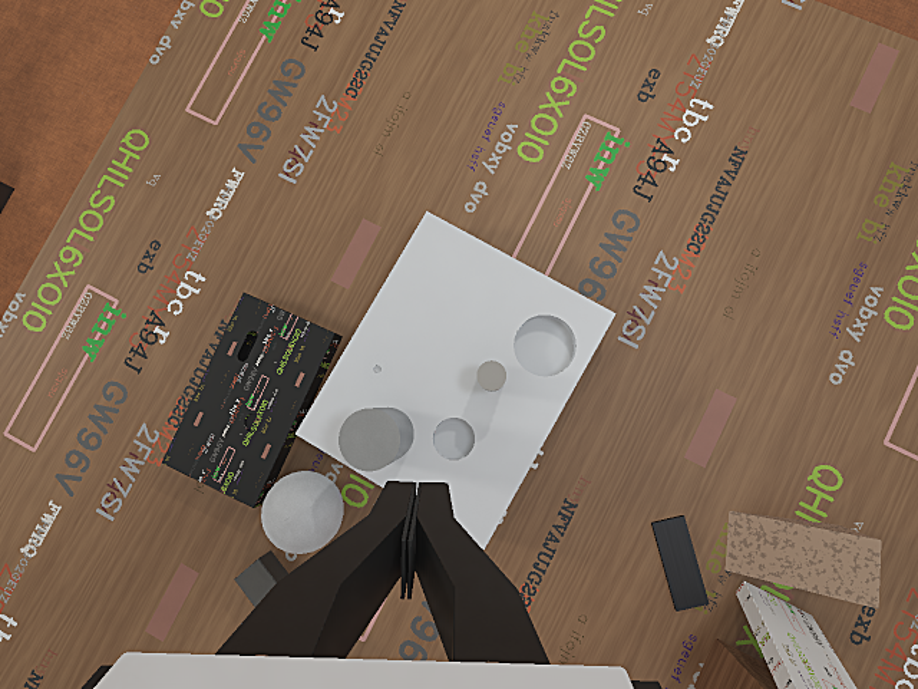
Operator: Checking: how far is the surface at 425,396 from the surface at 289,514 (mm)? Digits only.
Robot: 141
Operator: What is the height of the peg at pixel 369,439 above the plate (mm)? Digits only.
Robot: 67
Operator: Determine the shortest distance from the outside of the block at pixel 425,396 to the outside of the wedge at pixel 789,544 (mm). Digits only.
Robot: 170
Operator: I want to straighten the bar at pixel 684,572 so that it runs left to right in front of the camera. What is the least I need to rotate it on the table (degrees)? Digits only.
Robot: 76
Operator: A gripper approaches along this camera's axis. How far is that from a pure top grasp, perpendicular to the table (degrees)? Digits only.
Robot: 7
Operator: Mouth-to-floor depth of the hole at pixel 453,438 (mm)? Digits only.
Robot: 12
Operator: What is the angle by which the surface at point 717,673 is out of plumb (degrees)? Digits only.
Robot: 0
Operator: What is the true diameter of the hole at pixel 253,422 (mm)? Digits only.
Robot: 17
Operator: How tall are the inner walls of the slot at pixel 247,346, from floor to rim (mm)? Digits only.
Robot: 16
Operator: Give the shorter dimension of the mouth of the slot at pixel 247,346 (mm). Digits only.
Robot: 10
